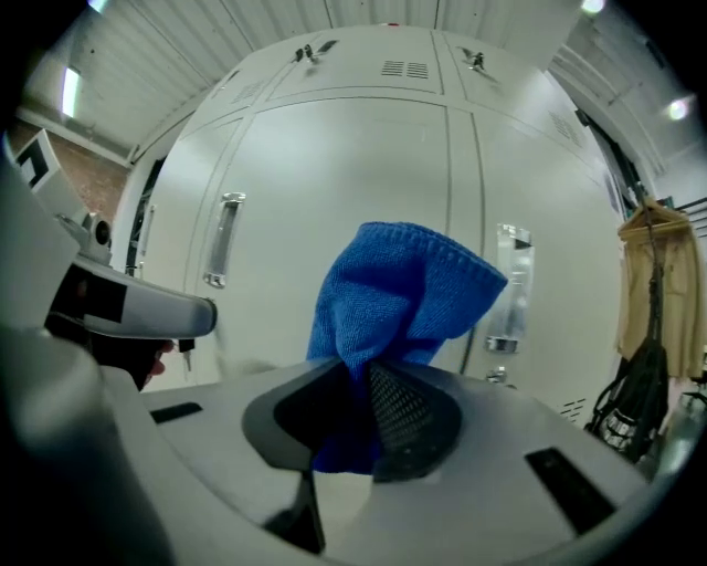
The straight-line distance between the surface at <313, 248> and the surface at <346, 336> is 7.9 centimetres.
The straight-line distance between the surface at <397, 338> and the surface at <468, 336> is 6.5 centimetres.
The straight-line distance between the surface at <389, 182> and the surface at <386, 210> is 2.7 centimetres.
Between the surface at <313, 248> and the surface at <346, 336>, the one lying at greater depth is the surface at <313, 248>.
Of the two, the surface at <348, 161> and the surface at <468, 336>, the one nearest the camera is the surface at <468, 336>.
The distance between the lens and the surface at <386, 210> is 13.0 centimetres.
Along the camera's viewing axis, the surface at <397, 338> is 10.1 centimetres out.
